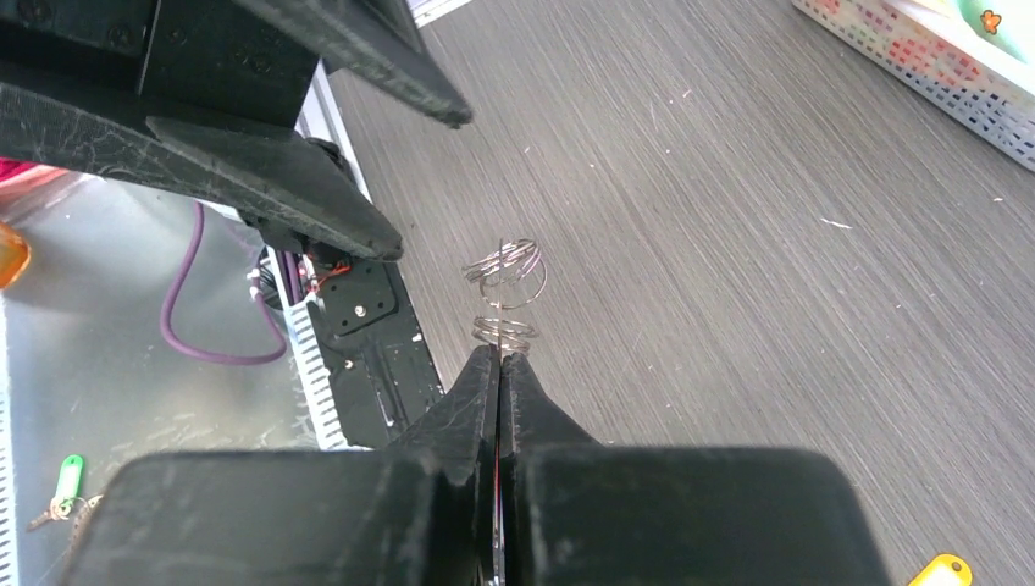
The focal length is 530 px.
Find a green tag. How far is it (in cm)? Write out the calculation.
Pixel: (70, 475)
Edges: (65, 501), (73, 454)
Size in pixels = sqrt((73 - 65)**2 + (501 - 454)**2) = 48 px
Real size ~ 4.5 cm
Distance from the camera = focal length * real size / size in pixels = 530 * 4.5 / 48 = 49.7 cm
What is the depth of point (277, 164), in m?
0.156
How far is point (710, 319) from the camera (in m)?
0.450
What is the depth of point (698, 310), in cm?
45.5
